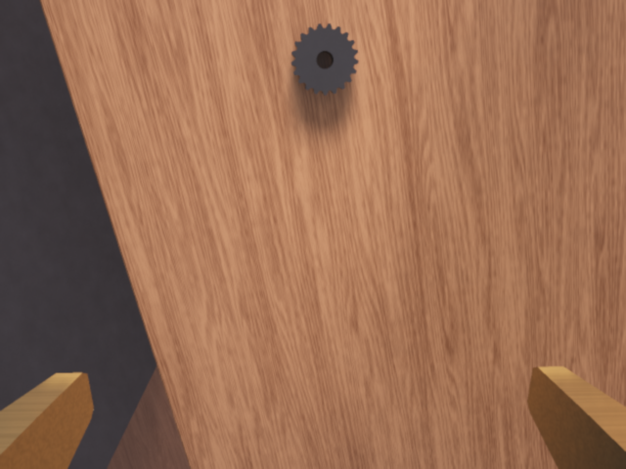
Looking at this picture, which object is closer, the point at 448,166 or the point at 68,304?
the point at 448,166

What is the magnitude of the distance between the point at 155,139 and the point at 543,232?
1.028ft

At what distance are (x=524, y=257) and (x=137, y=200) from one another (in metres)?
0.314

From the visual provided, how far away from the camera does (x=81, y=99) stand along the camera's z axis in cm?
35.4

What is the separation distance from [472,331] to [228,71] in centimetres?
29.2

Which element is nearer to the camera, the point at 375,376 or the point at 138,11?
the point at 138,11

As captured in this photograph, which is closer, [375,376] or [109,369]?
[375,376]

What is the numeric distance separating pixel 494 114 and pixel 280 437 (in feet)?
1.094

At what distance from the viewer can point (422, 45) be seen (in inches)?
13.75

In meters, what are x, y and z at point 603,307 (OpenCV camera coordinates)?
(0.248, 0.062, 0.419)

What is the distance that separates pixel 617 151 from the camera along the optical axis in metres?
0.377

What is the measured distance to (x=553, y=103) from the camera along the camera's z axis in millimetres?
364

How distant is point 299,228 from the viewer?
0.389 metres

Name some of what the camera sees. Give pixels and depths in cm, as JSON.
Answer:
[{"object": "gear", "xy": [338, 60], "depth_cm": 33.0}]

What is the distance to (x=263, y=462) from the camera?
0.459 m

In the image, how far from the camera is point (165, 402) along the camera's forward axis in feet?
4.321

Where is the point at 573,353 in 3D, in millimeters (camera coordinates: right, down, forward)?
(230, 105, 432)

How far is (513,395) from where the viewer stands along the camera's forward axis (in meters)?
0.444
